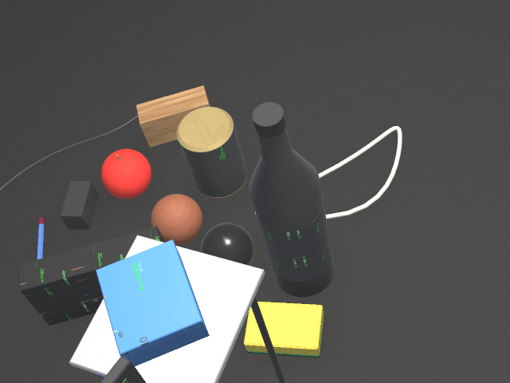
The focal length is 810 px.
Please report the distance between the lens and the block at (80,205). (Unit: mm) -> 1088
Measured from the camera, is the ball at (177,219) farther than the surface at (93,46)? (Y/N) -> N
Tell me: the sponge at (287,329) or the surface at (144,166), which is nearer the camera? -> sponge at (287,329)
Guess how far the surface at (300,3) is from the lens. (Unit: mm) -> 1291
What's the distance to the can at (212,152) from the camera position? (Unit: mm) -> 1013
how far away is the surface at (186,147) from the camera in this shot
(Unit: mm) -> 1018
